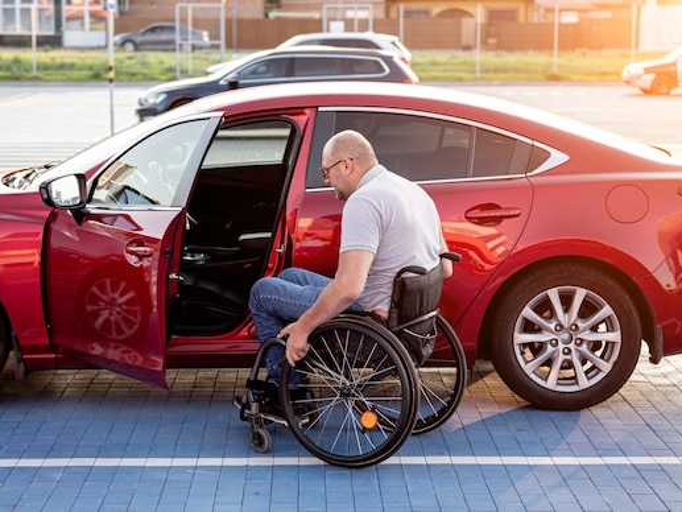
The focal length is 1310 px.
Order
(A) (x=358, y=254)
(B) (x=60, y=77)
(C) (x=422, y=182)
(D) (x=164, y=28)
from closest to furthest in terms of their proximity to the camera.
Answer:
(A) (x=358, y=254)
(C) (x=422, y=182)
(B) (x=60, y=77)
(D) (x=164, y=28)

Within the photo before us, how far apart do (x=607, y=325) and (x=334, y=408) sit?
1405 mm

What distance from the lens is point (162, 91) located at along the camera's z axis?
2284cm

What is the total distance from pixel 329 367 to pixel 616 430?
1.46 meters

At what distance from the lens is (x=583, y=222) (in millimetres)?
6271

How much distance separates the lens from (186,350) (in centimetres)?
627

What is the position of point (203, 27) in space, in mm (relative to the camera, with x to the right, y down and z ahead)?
(-7216, -12039, 68696)

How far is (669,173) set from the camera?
21.0 ft

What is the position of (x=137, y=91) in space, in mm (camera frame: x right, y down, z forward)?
(-5682, -4594, 36499)

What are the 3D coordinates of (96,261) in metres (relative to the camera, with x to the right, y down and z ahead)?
(-1.15, 0.03, 6.13)

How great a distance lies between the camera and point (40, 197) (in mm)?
6354

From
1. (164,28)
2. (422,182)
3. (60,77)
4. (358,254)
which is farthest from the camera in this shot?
(164,28)

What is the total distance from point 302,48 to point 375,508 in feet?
64.5

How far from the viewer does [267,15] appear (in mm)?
73750

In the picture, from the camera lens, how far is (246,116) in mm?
6500

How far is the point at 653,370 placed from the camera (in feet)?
24.1

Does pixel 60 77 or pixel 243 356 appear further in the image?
pixel 60 77

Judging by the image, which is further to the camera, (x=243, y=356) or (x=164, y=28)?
(x=164, y=28)

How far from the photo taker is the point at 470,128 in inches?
254

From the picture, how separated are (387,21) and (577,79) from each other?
18.0 m

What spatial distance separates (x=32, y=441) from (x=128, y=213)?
3.81 ft

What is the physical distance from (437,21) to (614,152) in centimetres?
5609
